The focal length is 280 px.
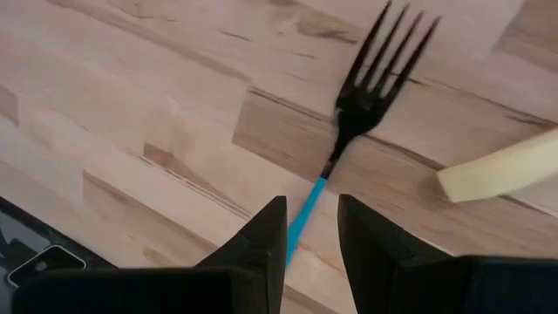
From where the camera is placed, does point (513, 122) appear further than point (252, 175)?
No

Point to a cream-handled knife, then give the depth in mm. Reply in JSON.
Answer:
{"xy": [501, 166], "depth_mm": 130}

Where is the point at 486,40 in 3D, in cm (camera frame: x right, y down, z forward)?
(8.8, -5.1, 12.2)

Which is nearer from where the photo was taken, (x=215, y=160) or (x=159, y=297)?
(x=159, y=297)

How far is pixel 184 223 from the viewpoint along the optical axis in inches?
8.79

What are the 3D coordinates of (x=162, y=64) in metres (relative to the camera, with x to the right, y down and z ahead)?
(-0.076, -0.058, 0.177)

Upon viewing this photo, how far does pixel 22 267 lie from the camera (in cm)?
25.0

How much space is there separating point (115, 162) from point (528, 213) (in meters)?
0.272

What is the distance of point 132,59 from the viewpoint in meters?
0.183

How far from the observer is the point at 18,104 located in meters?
0.235

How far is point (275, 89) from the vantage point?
6.30 inches

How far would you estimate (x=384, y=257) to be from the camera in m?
0.064

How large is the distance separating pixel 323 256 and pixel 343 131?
9.0 cm

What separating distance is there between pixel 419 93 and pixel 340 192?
7.0cm

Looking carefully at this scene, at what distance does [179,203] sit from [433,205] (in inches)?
6.89

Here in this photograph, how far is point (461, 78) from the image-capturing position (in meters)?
0.130

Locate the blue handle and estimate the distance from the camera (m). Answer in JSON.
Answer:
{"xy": [307, 214], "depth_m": 0.182}

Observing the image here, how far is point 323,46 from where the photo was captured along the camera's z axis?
143mm

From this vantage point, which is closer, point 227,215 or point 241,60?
point 241,60

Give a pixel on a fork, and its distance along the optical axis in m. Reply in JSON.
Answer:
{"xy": [358, 106], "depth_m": 0.148}
